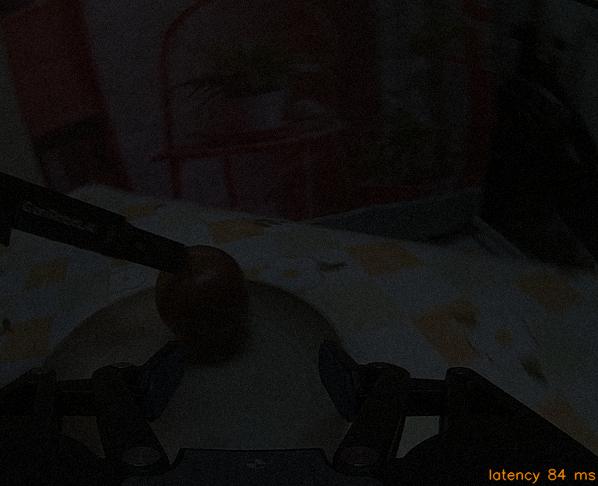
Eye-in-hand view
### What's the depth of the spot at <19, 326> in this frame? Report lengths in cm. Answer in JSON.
{"result_cm": 26.8}

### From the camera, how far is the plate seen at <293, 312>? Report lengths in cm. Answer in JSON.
{"result_cm": 24.3}

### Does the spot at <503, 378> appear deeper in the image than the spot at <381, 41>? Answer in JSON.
{"result": false}

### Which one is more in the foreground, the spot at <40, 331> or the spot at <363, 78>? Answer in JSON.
{"result": "spot at <40, 331>"}

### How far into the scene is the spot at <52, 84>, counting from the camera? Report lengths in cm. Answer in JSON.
{"result_cm": 61.8}

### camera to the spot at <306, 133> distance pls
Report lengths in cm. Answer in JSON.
{"result_cm": 86.6}

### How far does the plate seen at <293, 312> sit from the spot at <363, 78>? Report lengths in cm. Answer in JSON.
{"result_cm": 76.7}

